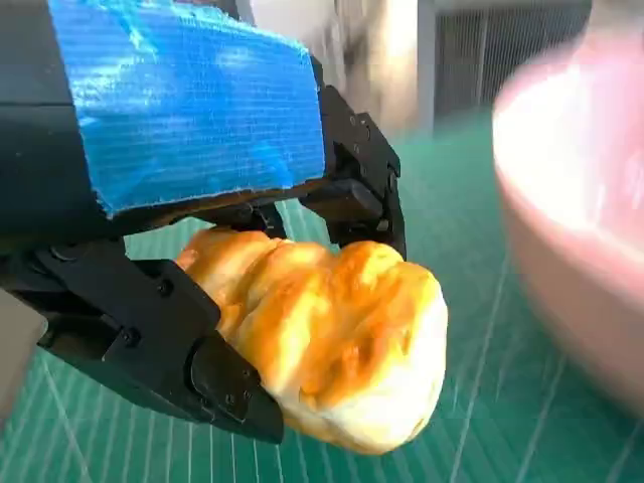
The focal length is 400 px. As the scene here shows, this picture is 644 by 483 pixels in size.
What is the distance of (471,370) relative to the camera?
0.615 ft

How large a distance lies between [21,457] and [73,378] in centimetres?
4.0

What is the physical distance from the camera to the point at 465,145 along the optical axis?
0.352 meters

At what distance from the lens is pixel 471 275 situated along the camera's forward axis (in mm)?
234

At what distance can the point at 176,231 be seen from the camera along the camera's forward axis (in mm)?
310

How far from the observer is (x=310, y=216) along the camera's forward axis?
0.980 feet

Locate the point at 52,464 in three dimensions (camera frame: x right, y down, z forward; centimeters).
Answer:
(-12.4, 10.2, 18.1)

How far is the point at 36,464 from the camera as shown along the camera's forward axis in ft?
0.596

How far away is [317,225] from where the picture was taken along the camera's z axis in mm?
288

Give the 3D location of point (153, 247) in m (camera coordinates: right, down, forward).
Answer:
(-0.127, 0.002, 0.300)

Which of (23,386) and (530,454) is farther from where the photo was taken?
(23,386)

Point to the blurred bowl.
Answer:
[574, 201]

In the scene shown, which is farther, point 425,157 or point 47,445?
point 425,157

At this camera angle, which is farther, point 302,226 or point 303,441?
point 302,226

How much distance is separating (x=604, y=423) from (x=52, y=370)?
0.907 feet

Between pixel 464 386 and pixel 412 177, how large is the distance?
0.611ft

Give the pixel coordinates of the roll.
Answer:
(332,337)

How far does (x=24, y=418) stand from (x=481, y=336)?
23.8 centimetres

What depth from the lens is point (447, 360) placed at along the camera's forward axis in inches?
7.61
